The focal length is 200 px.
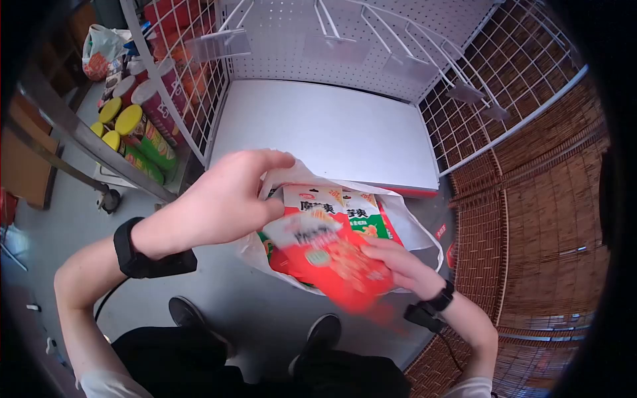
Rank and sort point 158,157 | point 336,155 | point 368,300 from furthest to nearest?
point 336,155, point 158,157, point 368,300

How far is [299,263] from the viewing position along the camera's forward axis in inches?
11.76

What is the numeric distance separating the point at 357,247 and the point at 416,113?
25.21 inches

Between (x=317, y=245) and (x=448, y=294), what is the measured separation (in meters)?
0.25

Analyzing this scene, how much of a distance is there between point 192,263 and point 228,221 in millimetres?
95

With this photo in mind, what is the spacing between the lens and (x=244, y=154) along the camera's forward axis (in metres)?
0.16

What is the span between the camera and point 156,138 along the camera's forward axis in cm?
34.3

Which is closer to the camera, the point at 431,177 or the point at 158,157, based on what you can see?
the point at 158,157

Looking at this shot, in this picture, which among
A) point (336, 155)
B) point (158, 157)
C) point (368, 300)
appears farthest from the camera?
point (336, 155)

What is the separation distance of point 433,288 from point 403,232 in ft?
0.73

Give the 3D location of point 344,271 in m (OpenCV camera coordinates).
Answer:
(0.057, 0.105, 0.277)

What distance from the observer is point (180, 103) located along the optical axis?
39.8 centimetres

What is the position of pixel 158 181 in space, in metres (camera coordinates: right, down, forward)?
(-0.358, -0.045, 0.403)

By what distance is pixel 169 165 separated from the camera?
44.5cm

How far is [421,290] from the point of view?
28.0 cm

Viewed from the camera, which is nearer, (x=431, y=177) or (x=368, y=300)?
(x=368, y=300)

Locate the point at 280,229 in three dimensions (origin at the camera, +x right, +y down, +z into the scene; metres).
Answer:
(-0.046, 0.055, 0.372)

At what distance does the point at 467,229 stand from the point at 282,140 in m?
0.77

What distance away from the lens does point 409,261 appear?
0.30 metres

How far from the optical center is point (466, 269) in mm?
566

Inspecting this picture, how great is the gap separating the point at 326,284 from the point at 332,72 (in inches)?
24.01

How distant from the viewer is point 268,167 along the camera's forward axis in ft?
0.59
